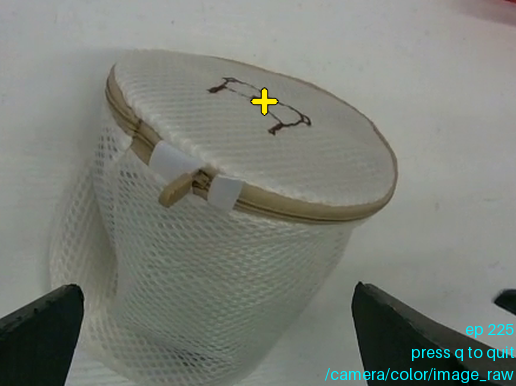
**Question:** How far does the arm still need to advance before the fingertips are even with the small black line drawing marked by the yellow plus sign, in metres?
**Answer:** 0.122 m

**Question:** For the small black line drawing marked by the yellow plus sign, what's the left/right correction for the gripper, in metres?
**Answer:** Right 0.017 m

